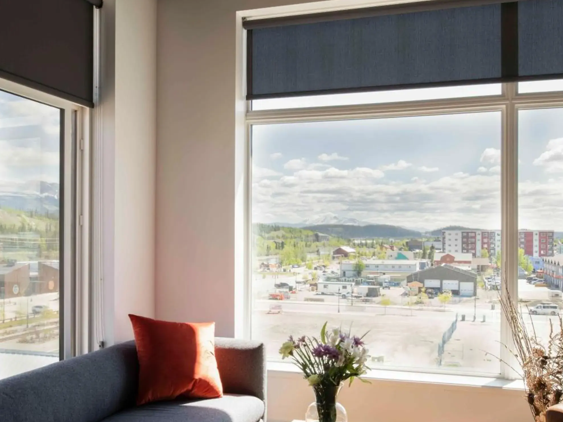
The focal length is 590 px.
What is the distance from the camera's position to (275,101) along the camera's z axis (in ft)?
13.6

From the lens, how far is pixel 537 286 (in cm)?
352

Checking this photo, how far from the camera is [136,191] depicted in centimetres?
385

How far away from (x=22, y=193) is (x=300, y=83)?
1.90 metres

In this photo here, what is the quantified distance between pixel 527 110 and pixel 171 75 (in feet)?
7.69

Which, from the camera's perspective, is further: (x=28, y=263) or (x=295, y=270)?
(x=295, y=270)

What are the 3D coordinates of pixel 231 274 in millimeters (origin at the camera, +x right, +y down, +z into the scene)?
(-333, 425, 3882)

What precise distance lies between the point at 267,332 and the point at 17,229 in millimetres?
1751

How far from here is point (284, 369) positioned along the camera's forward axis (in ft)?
12.5

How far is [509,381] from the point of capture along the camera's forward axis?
3.52 meters

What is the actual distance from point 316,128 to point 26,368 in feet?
7.67

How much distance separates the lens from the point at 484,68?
3.65 meters

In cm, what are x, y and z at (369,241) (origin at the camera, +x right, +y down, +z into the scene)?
(58, 20, 388)

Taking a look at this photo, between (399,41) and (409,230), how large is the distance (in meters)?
1.21

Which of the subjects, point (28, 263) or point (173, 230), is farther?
point (173, 230)

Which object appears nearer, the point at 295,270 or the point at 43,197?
the point at 43,197

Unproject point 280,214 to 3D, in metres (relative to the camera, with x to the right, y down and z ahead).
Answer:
(-0.01, 0.03, 4.07)

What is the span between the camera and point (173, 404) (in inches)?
120

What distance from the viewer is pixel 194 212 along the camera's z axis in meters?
4.00

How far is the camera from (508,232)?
3.59m

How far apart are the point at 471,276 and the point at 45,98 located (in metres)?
2.74
